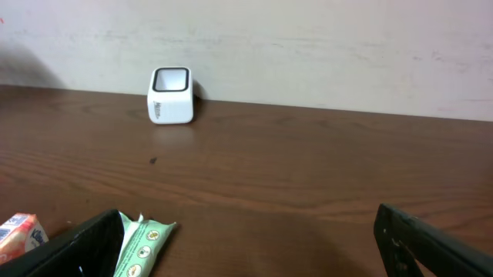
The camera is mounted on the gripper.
Compared with panning left, does panning the camera right carry more or less chance of the green packet near (146,235) blocking the middle of the view?
1: less 2: more
1
Reading the image from its right edge, does the orange packet near (23,235) come later than the green packet near (146,235)?
1: yes 2: no
1
